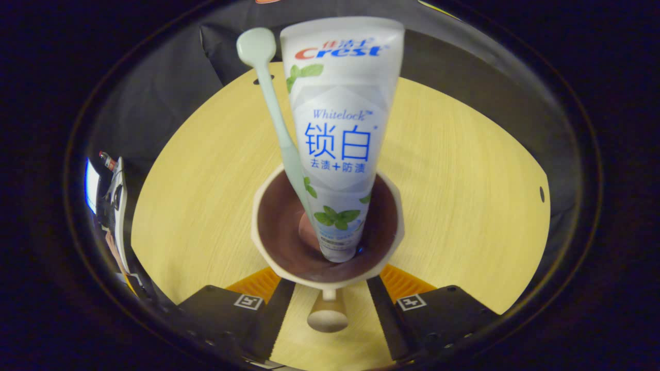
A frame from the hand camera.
depth from camera for the wooden tabletop at pixel 464,206
=> 174 mm
depth from camera for the point at 403,88
=> 260 mm
depth from camera for the point at 416,271
=> 154 mm
depth from camera for the point at 417,130
=> 215 mm
depth from camera for the point at 271,151
=> 207 mm
depth from camera for the point at 449,216
=> 171 mm
Let me know whether the point at 422,96 is farther from the camera than 100 mm.
=> yes
How far into the scene is the point at 227,213, counting from the camera?
=> 183 mm
